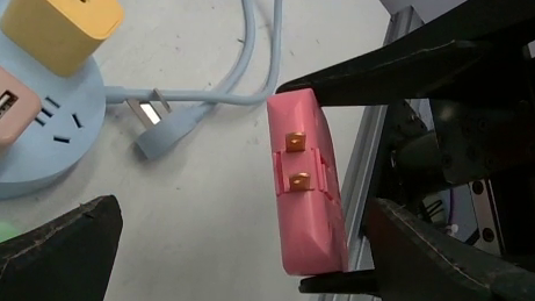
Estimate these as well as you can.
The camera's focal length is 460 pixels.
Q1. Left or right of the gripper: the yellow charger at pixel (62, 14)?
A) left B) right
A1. A

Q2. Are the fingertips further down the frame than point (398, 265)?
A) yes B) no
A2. B

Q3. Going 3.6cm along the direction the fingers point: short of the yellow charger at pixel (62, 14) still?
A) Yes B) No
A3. A

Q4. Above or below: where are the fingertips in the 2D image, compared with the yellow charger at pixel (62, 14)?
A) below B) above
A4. A

